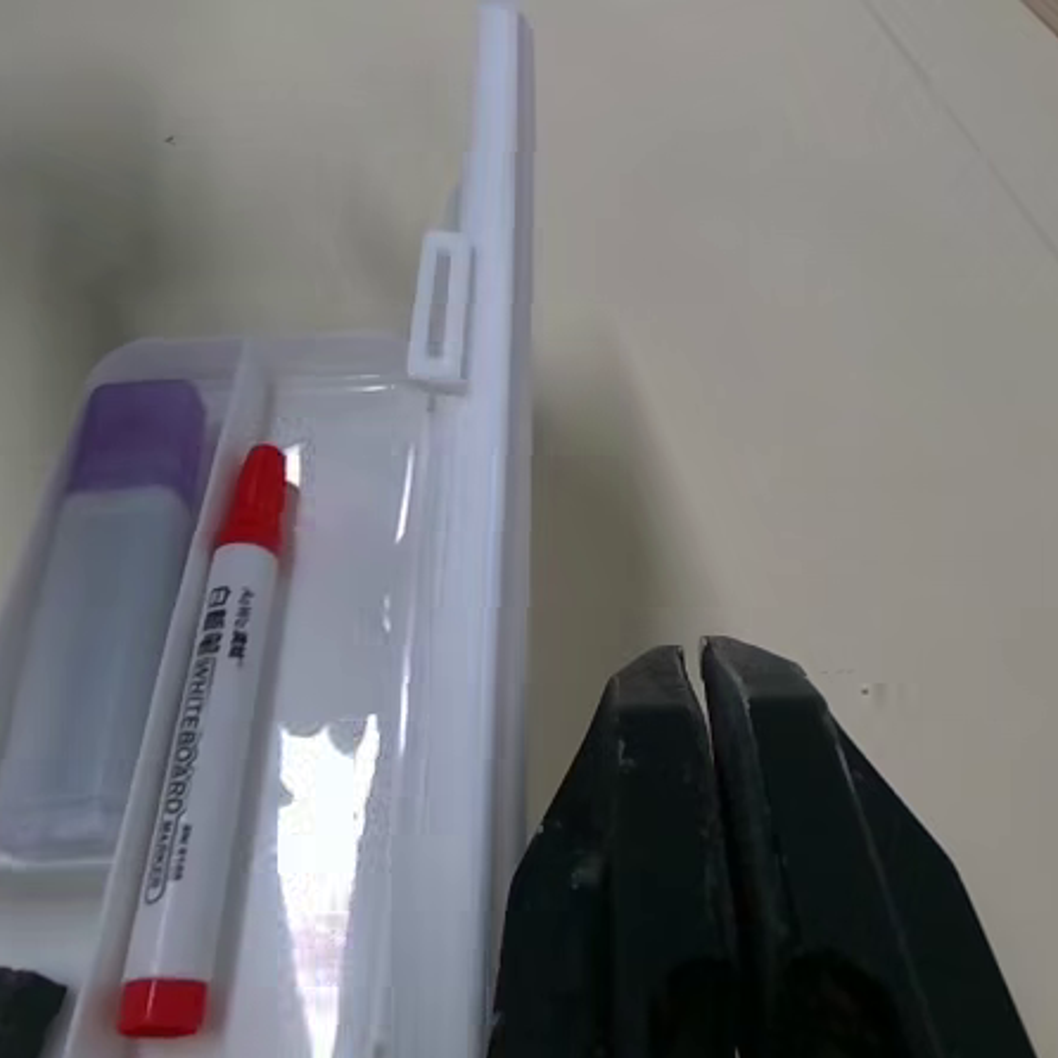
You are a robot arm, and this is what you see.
Operator: From the camera, how far is the red marker at (x=174, y=947), in cm?
Robot: About 15 cm.
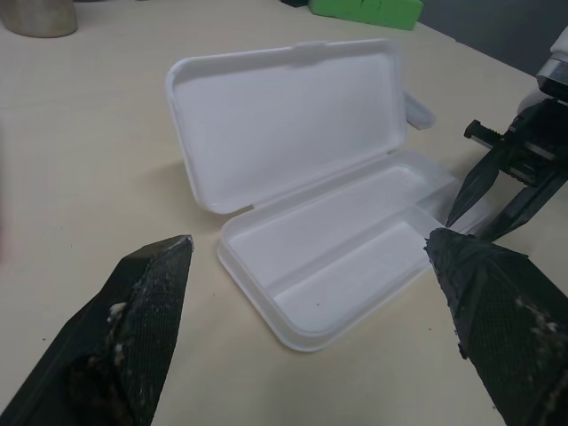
Operator: From the camera, how far is the case lid at (x=271, y=122), in cm?
Robot: About 21 cm.
